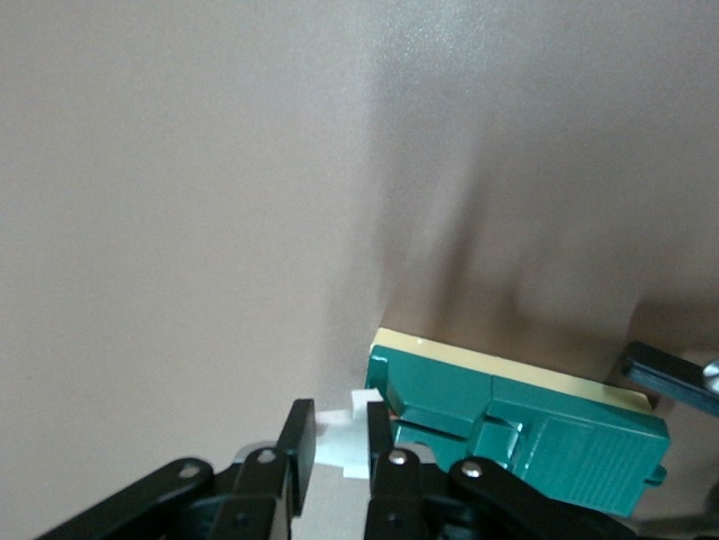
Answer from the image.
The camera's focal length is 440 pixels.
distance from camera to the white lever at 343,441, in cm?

Somewhere near 15.4cm.

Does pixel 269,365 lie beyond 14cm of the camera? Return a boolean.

True

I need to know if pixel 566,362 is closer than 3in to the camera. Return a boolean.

False

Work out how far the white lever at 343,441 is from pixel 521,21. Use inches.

approx 6.3in

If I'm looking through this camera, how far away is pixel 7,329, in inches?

10.5in from the camera.

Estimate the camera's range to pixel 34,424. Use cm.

About 29.2cm from the camera.

